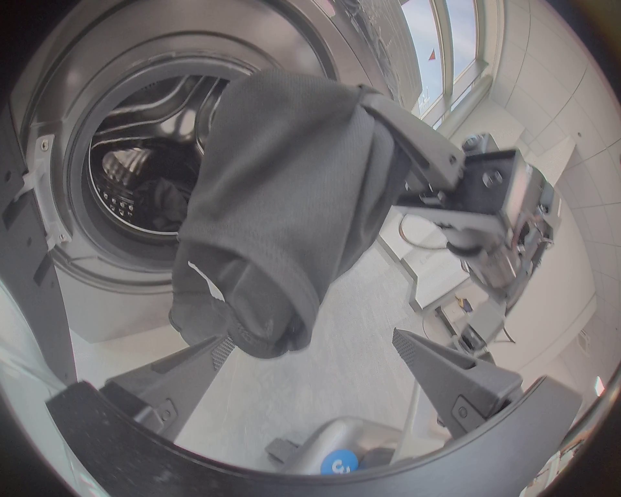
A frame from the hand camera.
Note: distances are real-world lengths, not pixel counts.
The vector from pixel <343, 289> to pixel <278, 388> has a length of 737 millimeters.
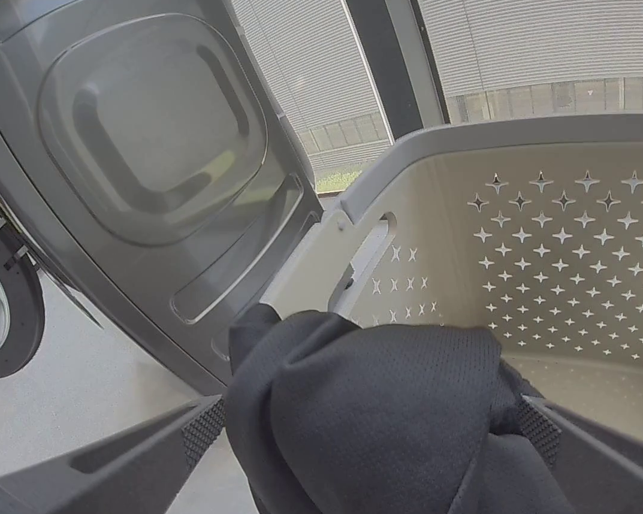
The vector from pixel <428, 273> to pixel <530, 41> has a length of 490 millimeters.
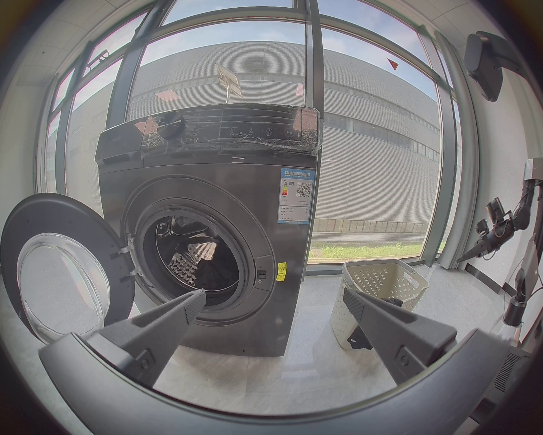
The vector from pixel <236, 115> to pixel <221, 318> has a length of 538 millimeters.
